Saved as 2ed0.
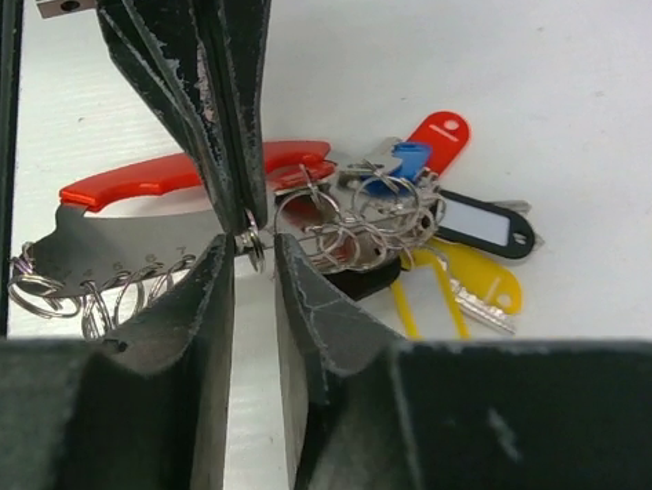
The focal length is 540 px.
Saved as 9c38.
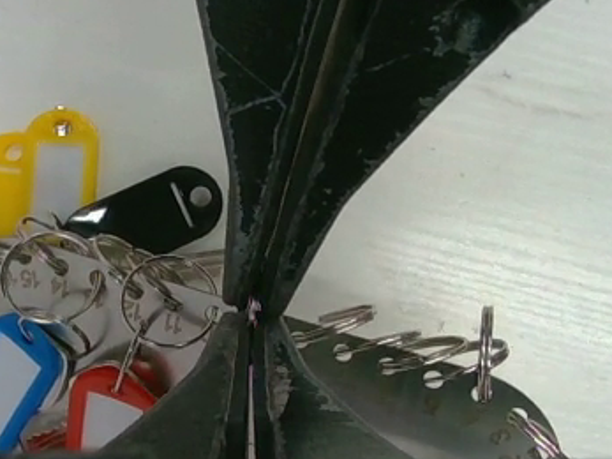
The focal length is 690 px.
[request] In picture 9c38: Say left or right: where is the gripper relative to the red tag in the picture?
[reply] Right.
